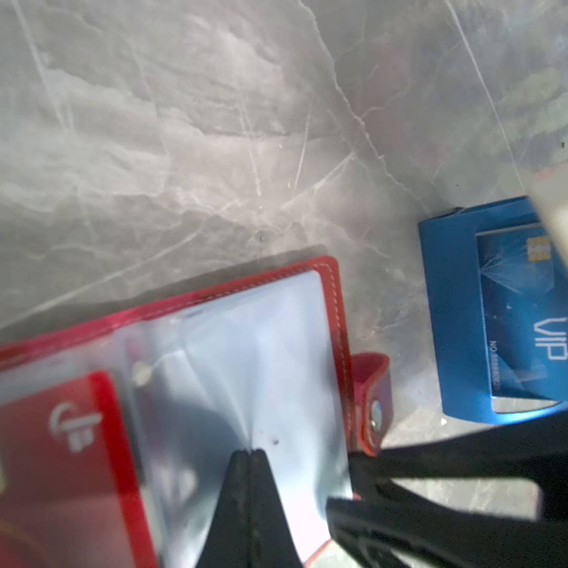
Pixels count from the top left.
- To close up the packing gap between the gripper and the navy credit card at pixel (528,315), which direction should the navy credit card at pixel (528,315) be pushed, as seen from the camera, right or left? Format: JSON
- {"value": "left"}
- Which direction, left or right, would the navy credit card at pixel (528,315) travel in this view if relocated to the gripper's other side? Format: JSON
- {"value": "left"}
